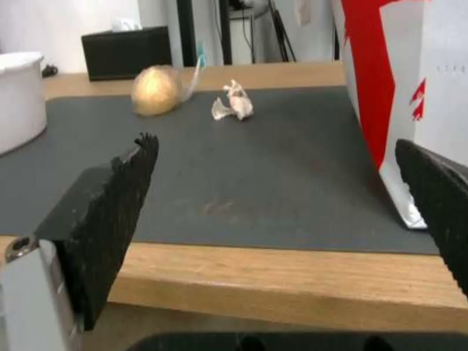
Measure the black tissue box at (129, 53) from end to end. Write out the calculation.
Actual size: about 22.6 cm
Edge pixels: (85, 57), (169, 50)
Size in pixels = sqrt((169 - 85)^2 + (57 - 50)^2) = 84 px
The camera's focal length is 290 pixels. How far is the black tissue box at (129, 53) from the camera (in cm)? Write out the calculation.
Distance = focal length * actual size / size in pixels = 290 * 22.6 / 84 = 78.0 cm
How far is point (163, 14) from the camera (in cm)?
99.9
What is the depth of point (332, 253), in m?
0.227
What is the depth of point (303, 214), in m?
0.265
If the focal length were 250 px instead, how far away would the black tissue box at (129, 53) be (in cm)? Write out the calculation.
Distance = focal length * actual size / size in pixels = 250 * 22.6 / 84 = 67.3 cm
